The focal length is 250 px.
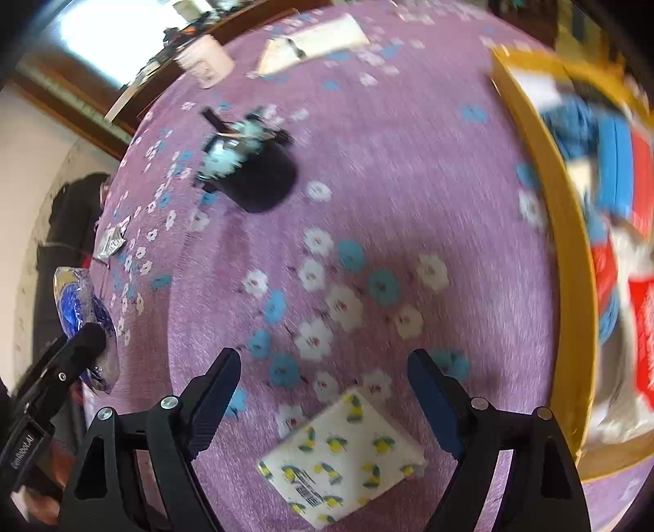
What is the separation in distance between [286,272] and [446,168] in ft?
0.429

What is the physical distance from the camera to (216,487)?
0.140 metres

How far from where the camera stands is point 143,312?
22.6 centimetres

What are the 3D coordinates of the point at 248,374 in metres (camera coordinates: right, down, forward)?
(-0.050, 0.062, 0.157)

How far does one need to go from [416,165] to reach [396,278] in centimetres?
8.3

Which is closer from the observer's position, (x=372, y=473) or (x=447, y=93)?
(x=372, y=473)

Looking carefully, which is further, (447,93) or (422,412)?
(447,93)

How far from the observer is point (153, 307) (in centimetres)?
21.9

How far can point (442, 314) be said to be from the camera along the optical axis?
0.124 m

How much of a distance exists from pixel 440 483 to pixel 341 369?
0.306 feet

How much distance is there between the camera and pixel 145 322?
221 millimetres

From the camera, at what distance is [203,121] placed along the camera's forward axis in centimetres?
29.9

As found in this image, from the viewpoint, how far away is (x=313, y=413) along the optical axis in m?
0.134

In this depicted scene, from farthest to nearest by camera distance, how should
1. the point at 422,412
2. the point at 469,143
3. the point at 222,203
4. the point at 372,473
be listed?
the point at 222,203 → the point at 469,143 → the point at 422,412 → the point at 372,473

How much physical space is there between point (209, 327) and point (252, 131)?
148 millimetres

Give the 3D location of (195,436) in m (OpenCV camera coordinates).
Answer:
(-0.042, 0.050, 0.063)

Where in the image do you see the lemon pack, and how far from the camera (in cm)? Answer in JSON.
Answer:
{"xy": [343, 454], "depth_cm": 9.9}

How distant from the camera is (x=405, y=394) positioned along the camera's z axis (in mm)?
120
